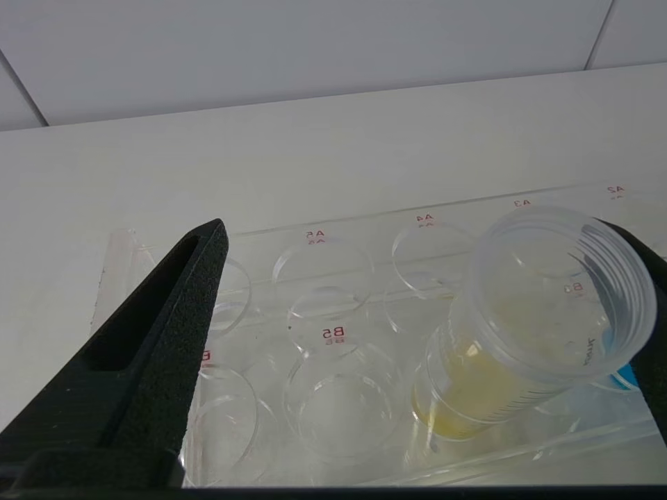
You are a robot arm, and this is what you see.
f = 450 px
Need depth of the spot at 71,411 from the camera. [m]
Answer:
0.067 metres
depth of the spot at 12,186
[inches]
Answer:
10.9 inches
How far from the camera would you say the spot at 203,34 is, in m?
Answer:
0.282 metres
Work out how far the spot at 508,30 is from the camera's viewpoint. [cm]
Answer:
30.7 centimetres
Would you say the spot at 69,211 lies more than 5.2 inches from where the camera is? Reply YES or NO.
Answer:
YES
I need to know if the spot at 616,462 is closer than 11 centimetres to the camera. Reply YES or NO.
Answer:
NO
